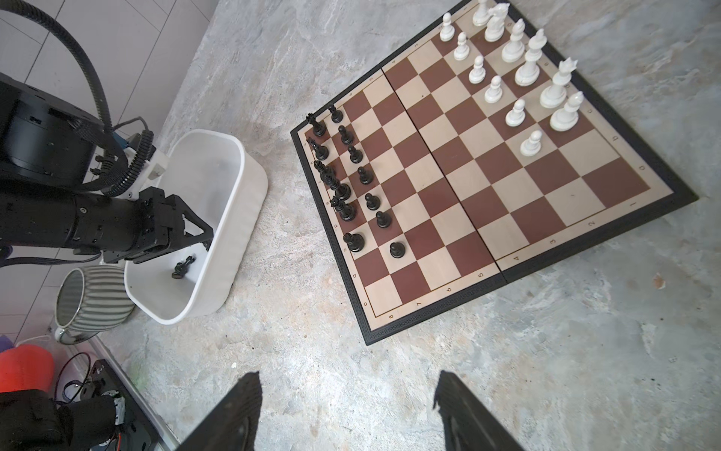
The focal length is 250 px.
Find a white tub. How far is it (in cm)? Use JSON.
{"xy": [214, 174], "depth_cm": 43.5}
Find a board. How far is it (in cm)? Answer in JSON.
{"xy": [492, 212], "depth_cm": 24.4}
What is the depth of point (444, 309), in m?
0.24
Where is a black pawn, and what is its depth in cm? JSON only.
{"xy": [354, 240], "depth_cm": 27.9}
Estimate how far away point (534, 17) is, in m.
0.28
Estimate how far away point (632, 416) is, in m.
0.19
